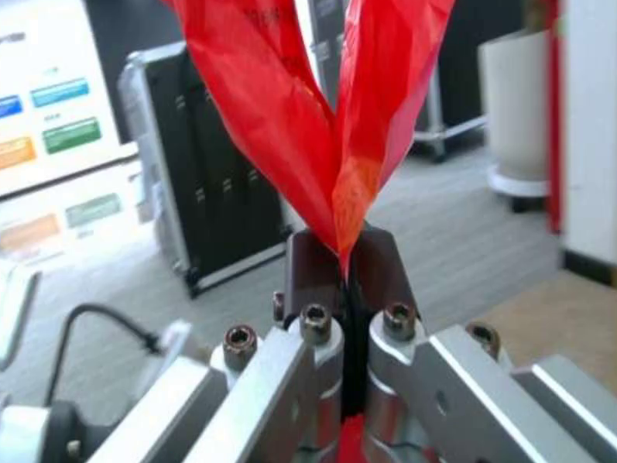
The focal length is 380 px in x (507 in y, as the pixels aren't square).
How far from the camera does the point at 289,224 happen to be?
1.550 m

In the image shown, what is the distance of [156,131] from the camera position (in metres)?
1.296

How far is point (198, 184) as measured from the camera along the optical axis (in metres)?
1.381

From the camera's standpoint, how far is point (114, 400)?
1.064m

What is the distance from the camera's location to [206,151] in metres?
1.369

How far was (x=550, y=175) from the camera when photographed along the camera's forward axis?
1.183 meters

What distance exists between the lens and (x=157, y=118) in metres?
1.292

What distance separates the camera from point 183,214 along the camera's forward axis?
137.9 cm

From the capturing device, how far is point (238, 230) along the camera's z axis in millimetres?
1466
